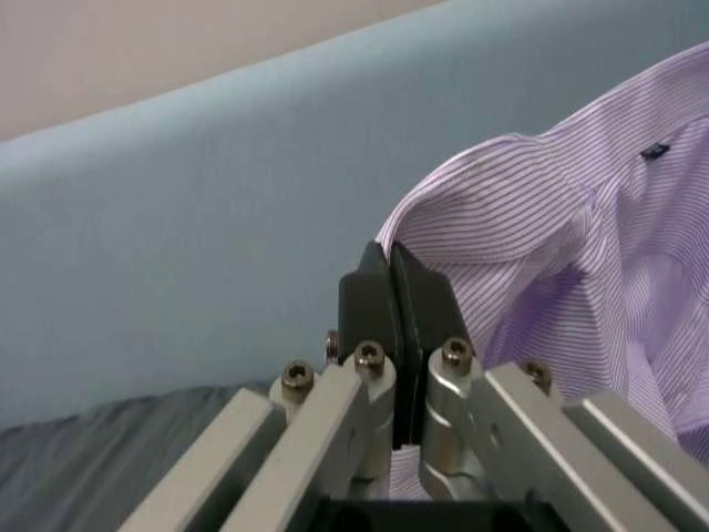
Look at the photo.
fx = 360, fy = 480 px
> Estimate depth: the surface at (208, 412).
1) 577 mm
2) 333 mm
1) 577 mm
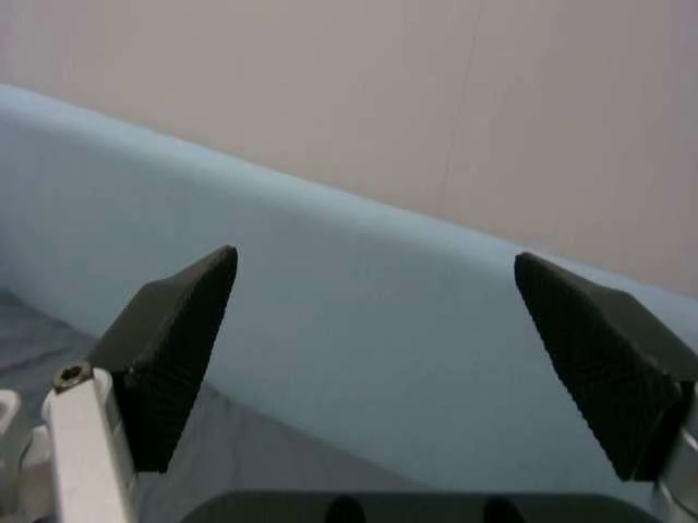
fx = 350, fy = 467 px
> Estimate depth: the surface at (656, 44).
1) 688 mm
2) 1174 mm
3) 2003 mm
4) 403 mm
4) 403 mm
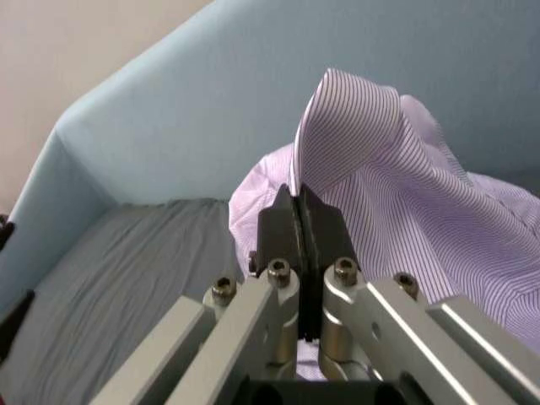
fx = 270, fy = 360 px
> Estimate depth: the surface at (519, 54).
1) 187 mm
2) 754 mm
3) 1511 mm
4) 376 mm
4) 376 mm
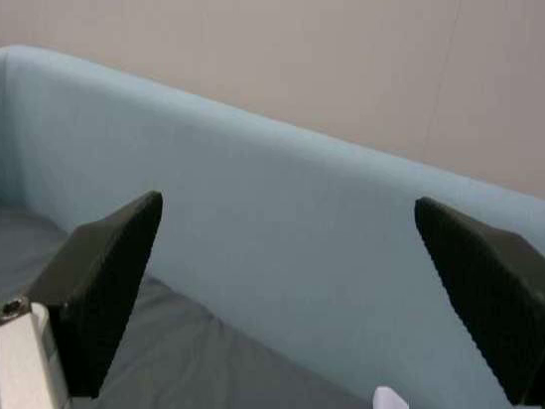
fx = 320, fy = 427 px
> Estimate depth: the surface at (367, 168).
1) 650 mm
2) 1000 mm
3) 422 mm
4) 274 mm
1) 650 mm
